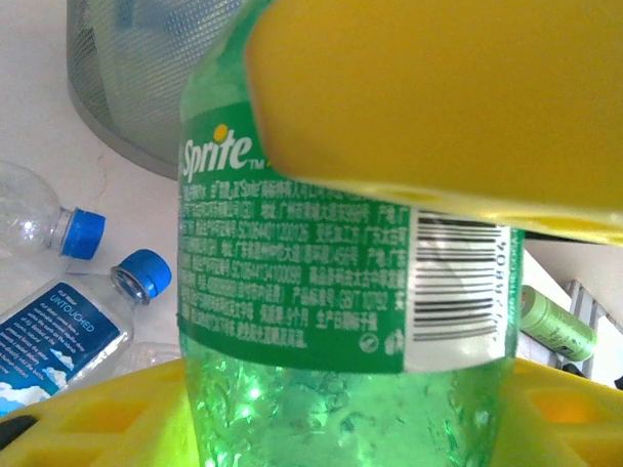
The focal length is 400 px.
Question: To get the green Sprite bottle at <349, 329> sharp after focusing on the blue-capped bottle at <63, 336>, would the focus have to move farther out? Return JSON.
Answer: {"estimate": "no"}

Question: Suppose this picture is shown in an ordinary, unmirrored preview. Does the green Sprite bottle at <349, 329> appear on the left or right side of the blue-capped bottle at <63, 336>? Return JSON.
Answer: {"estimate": "right"}

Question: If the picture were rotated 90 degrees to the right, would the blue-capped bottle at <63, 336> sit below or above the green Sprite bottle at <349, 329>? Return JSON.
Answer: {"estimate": "above"}

